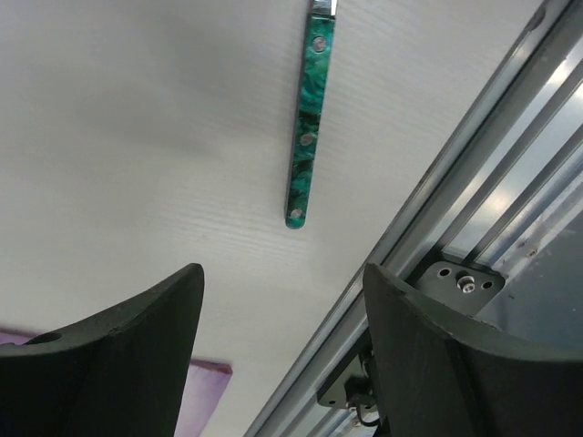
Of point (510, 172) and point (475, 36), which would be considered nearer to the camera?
point (475, 36)

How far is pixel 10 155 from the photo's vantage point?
0.611 feet

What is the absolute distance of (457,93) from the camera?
0.619ft

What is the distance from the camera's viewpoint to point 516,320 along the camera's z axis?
0.30 m

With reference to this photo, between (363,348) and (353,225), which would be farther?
(363,348)

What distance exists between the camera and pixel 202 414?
1.131 ft

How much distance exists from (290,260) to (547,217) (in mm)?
176

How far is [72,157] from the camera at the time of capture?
19.0cm

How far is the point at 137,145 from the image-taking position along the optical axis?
0.19 metres

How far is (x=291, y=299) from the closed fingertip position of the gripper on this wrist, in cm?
12.5

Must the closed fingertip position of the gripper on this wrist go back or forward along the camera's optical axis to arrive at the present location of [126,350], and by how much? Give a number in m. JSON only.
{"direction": "back", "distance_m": 0.072}

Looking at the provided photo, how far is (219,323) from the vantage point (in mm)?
276

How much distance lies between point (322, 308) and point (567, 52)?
0.708 ft

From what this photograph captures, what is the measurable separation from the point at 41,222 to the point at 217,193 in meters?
0.11

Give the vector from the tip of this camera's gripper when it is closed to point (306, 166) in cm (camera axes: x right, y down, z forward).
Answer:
(1.2, -5.0, 4.7)

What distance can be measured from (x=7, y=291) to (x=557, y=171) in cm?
36.6

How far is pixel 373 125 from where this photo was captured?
19.5 cm

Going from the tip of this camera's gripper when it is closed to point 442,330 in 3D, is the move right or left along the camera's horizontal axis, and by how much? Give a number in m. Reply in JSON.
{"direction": "right", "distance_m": 0.038}

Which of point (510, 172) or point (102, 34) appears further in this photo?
point (510, 172)

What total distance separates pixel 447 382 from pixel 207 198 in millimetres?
169

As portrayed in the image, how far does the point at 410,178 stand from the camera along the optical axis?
21.7 cm

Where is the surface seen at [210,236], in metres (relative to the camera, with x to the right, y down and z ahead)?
(-0.051, 0.009, 0.227)

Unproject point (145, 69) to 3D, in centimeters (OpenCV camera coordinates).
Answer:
(-7.0, -7.2, 16.9)

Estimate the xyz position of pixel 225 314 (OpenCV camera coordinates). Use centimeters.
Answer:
(-5.0, 7.0, 27.0)

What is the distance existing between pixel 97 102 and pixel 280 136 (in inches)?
3.66

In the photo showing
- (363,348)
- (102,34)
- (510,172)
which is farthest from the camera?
(363,348)

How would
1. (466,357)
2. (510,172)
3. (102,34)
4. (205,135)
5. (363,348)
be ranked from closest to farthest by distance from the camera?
(466,357)
(102,34)
(205,135)
(510,172)
(363,348)
